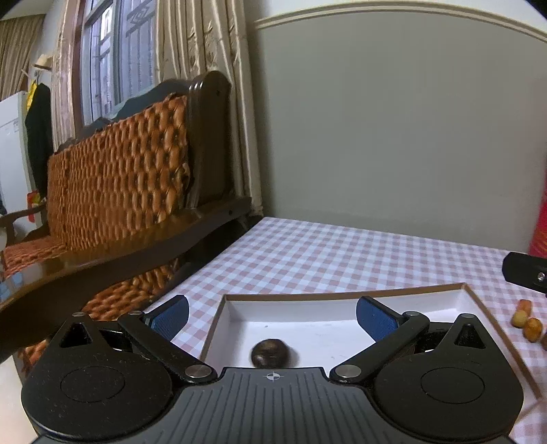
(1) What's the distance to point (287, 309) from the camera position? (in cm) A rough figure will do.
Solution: About 30 cm.
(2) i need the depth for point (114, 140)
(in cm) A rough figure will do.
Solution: It's about 70 cm away.
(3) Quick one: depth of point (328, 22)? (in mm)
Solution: 444 mm or so.
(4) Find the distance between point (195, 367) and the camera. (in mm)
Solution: I'd say 63 mm.
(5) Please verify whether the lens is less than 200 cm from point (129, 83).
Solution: yes
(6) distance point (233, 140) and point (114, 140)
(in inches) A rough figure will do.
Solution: 18 in
